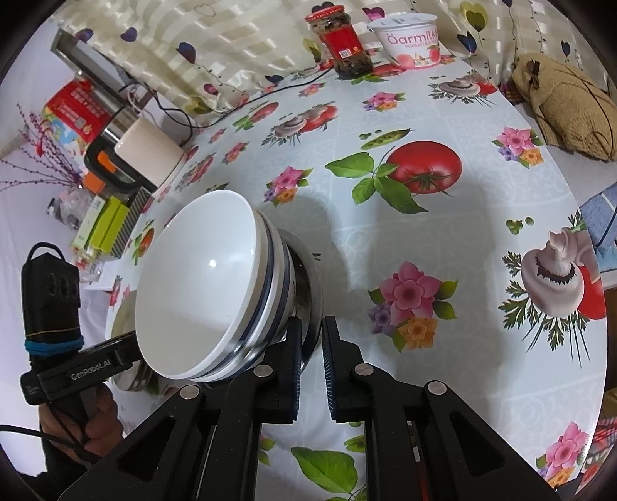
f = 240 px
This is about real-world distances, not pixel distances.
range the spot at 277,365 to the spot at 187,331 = 0.092 meters
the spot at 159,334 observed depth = 0.125 meters
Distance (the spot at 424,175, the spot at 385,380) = 0.165 meters
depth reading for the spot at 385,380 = 0.071 meters
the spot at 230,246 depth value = 0.156 meters
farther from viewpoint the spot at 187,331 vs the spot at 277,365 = the spot at 187,331
